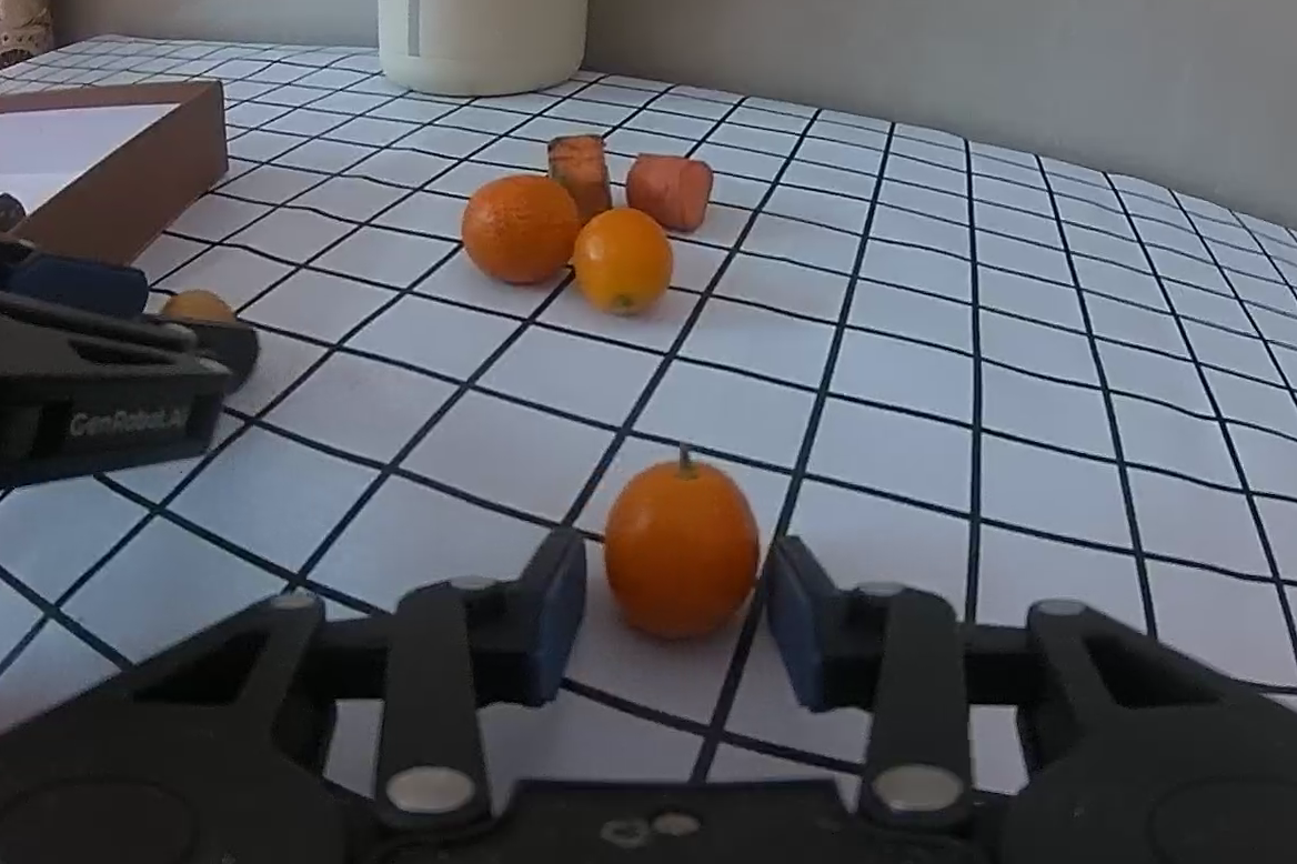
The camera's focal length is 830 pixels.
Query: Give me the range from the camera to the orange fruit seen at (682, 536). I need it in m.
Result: It's about 0.139 m away.
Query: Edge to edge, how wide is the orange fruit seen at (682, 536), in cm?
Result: I'd put it at 2.9 cm.
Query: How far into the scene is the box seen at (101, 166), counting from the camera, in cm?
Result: 24.4 cm.
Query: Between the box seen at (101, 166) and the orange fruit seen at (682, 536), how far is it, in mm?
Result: Roughly 258 mm.
